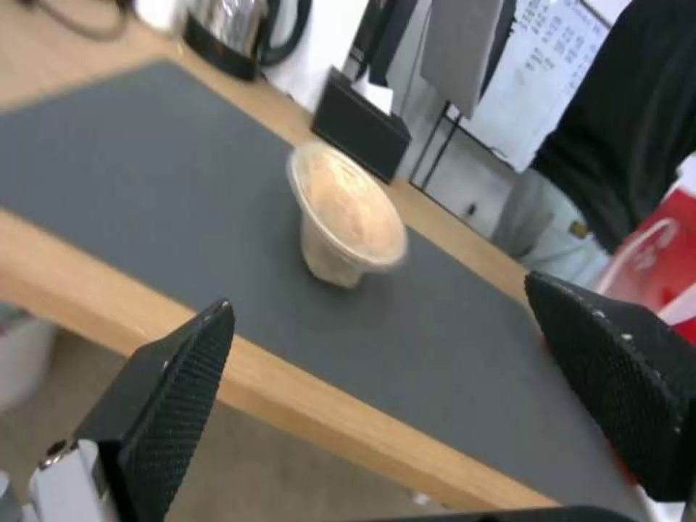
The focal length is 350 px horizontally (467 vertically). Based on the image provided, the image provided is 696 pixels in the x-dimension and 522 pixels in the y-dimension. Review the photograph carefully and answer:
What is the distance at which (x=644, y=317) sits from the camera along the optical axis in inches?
3.40

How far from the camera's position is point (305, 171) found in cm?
42.3

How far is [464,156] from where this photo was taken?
3.076 metres

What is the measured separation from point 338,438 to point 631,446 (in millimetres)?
216

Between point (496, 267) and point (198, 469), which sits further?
point (198, 469)

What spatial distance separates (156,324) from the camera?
0.245 meters

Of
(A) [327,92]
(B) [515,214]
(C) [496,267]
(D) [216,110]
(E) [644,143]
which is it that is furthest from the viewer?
(B) [515,214]

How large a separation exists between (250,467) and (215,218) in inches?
37.31

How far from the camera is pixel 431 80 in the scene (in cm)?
199.2

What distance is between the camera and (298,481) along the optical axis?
1199 millimetres

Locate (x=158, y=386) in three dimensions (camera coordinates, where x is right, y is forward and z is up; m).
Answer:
(-0.042, 0.078, -0.020)

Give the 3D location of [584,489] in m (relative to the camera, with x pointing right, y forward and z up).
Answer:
(0.268, 0.396, -0.189)

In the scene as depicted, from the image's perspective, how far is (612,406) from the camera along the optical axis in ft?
0.277

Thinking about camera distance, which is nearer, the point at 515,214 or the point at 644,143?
the point at 644,143

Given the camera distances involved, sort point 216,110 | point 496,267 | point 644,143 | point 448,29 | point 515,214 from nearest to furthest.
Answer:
1. point 216,110
2. point 496,267
3. point 644,143
4. point 515,214
5. point 448,29

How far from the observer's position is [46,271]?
0.226 meters

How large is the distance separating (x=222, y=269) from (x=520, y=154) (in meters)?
2.977

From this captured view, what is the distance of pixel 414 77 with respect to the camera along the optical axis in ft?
9.632

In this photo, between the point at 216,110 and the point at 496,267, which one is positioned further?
the point at 496,267

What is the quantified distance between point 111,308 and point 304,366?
5.60 inches

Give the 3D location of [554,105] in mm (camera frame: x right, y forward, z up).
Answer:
(1564, 2637, 907)

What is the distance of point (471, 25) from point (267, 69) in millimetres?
1233

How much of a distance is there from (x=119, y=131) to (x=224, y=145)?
0.437ft
